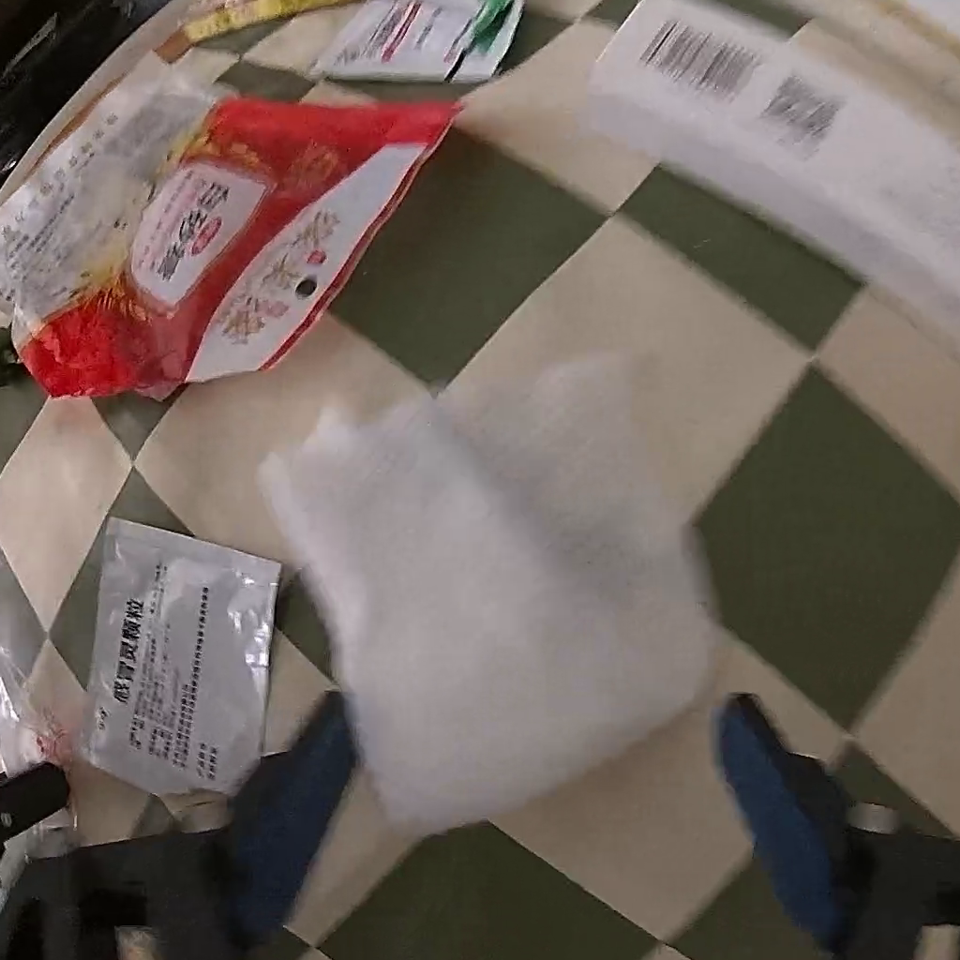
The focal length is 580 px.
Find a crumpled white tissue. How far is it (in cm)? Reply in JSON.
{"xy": [503, 588], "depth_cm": 12.9}
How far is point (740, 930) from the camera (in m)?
0.129
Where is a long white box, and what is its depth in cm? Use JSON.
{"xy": [889, 192], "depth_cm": 10.5}
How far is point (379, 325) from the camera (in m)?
0.147
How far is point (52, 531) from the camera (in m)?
0.155
